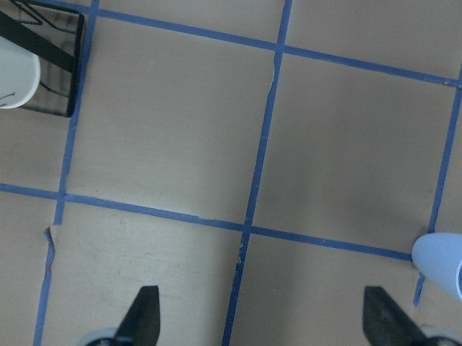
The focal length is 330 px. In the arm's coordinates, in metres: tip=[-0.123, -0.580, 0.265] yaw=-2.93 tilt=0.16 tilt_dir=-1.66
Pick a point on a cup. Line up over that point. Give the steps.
Cup: at (437, 251)
Spot straight below the gripper: (235, 226)
Offset right in the picture ≈ 0.230 m
Offset up in the picture ≈ -0.029 m
Picture right, in the arm's axes = (cos(yaw), sin(yaw)) = (cos(-2.93), sin(-2.93)) = (-0.978, -0.210)
Picture up, in the arm's axes = (-sin(yaw), cos(yaw)) = (0.210, -0.978)
Move = offset right * picture right + offset up * picture up = 0.230 * (-0.978, -0.210) + (-0.029) * (0.210, -0.978) = (-0.231, -0.020) m
Target = tip + move = (-0.123, -0.580) + (-0.231, -0.020) = (-0.354, -0.600) m
Distance to move = sqrt((-0.231)^2 + (-0.020)^2) = 0.232 m
Lined up before the move (within 0.02 m)? 0.232 >= 0.02, so no
